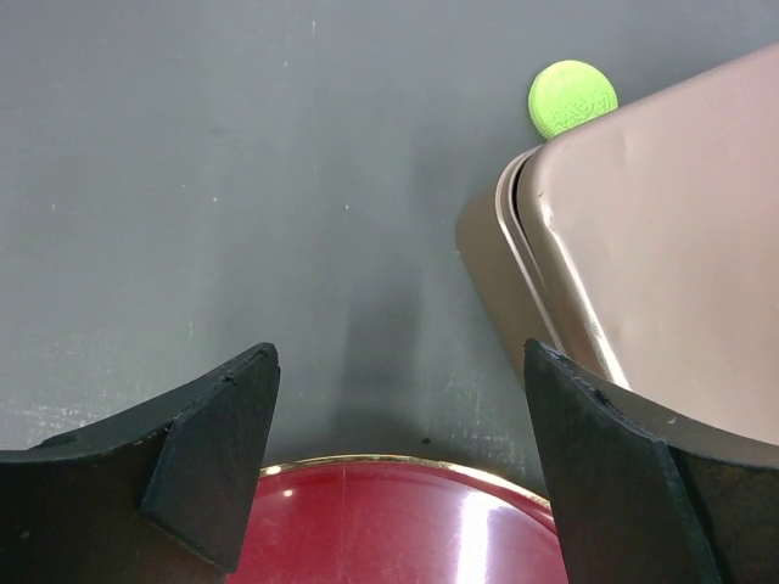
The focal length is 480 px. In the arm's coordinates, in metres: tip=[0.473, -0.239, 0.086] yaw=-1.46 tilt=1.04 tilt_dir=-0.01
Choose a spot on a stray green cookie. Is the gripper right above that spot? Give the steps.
Stray green cookie: pixel (569, 94)
Spot straight below the gripper: (373, 358)
Error right in the picture ≈ 0.096 m
Error up in the picture ≈ 0.128 m
Picture right, in the arm's axes = (cos(yaw), sin(yaw)) = (cos(-1.46), sin(-1.46)) = (0.111, -0.994)
Picture up, in the arm's axes = (-sin(yaw), cos(yaw)) = (0.994, 0.111)
Move = error right * picture right + error up * picture up = 0.096 * (0.111, -0.994) + 0.128 * (0.994, 0.111) = (0.138, -0.081) m
Goal = tip + move = (0.473, -0.239) + (0.138, -0.081) = (0.611, -0.320) m
Length of the move = sqrt(0.138^2 + (-0.081)^2) = 0.160 m
Lined up (within 0.02 m)? 0.160 >= 0.02, so no
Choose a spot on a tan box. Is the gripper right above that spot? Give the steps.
Tan box: pixel (621, 246)
Spot straight below the gripper: (373, 358)
Error right in the picture ≈ 0.071 m
Error up in the picture ≈ 0.033 m
Picture right, in the arm's axes = (cos(yaw), sin(yaw)) = (cos(-1.46), sin(-1.46)) = (0.111, -0.994)
Picture up, in the arm's axes = (-sin(yaw), cos(yaw)) = (0.994, 0.111)
Move = error right * picture right + error up * picture up = 0.071 * (0.111, -0.994) + 0.033 * (0.994, 0.111) = (0.041, -0.067) m
Goal = tip + move = (0.473, -0.239) + (0.041, -0.067) = (0.514, -0.306) m
Length of the move = sqrt(0.041^2 + (-0.067)^2) = 0.079 m
Lined up (within 0.02 m)? 0.079 >= 0.02, so no
